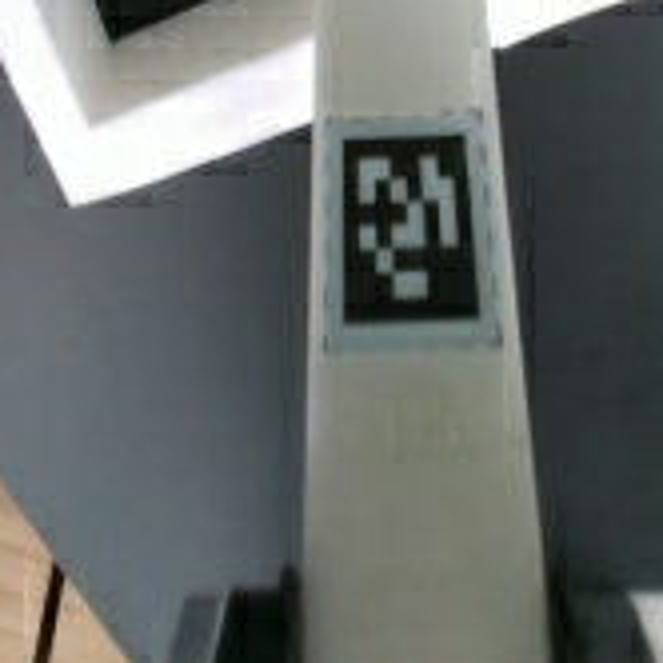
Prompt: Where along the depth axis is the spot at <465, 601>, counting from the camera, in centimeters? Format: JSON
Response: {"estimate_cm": 7.6}

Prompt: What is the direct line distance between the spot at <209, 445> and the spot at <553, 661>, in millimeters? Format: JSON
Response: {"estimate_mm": 329}

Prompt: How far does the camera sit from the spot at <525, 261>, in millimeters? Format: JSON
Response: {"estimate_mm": 310}

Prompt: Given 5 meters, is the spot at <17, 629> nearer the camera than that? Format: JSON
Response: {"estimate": true}

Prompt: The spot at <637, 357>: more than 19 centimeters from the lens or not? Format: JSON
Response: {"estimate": true}

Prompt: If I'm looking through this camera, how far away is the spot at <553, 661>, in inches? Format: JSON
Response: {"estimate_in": 2.9}

